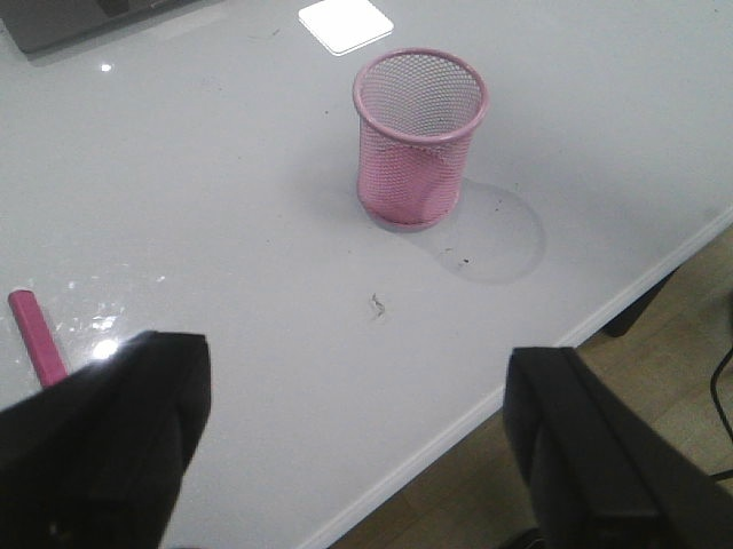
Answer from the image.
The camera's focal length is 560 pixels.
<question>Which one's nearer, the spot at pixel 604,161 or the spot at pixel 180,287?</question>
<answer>The spot at pixel 180,287.</answer>
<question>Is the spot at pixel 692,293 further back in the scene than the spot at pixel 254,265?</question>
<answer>Yes.</answer>
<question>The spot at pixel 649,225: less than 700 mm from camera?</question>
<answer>Yes.</answer>
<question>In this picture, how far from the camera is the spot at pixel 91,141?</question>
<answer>~469 mm.</answer>
